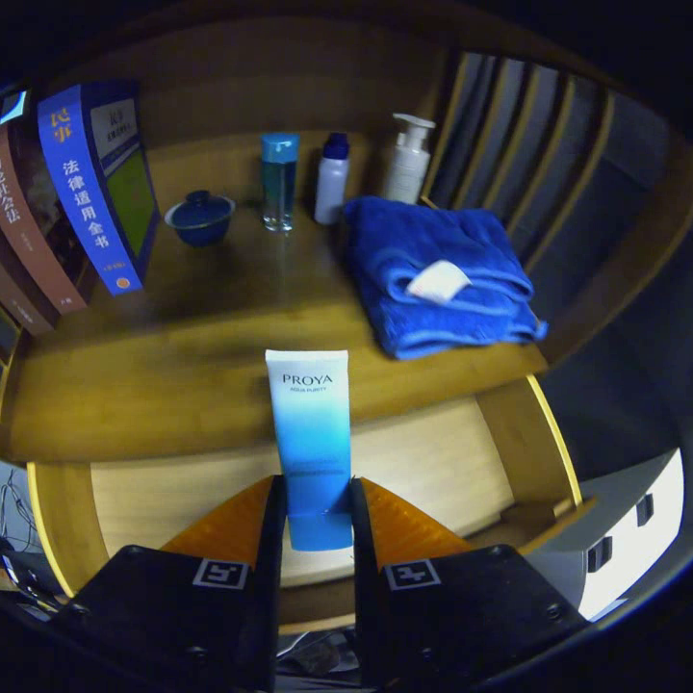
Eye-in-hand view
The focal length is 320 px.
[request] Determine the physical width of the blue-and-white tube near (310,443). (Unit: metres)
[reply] approximately 0.033 metres
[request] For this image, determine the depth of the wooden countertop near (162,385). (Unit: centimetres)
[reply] approximately 22.6 centimetres
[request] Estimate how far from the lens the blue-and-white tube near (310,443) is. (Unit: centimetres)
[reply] approximately 14.0 centimetres
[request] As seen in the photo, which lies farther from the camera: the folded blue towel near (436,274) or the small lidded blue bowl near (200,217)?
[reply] the small lidded blue bowl
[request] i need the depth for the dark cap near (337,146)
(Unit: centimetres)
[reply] approximately 25.6 centimetres
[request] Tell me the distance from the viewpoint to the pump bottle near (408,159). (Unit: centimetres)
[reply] approximately 27.4 centimetres
